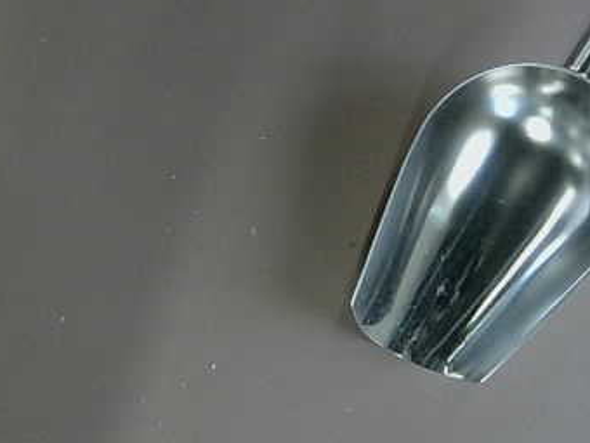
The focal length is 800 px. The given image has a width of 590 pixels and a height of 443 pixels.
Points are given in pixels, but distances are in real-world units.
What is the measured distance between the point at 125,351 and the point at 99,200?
6.9cm

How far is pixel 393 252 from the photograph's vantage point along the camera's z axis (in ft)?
1.168

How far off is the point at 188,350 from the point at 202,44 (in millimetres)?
138

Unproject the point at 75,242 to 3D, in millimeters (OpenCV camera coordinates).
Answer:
(-98, 9, 368)

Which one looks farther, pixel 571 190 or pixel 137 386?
pixel 137 386

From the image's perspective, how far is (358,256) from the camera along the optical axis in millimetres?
371

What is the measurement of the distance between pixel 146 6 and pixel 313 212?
0.119 metres

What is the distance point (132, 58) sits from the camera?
0.360 meters

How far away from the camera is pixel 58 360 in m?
0.372

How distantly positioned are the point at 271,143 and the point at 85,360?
0.421 ft

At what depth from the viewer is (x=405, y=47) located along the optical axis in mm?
362

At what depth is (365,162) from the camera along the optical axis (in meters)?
0.367

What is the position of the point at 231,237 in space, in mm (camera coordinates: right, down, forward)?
(-29, 7, 368)

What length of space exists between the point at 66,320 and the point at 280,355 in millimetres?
97

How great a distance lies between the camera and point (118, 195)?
1.200 ft

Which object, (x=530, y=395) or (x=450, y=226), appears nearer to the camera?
(x=450, y=226)

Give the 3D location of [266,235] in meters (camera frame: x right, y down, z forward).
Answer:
(-0.013, 0.006, 0.369)

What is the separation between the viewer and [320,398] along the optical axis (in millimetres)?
376

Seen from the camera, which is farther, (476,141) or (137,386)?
(137,386)

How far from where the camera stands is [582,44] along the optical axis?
0.322 metres

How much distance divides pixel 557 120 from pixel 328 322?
13.7cm
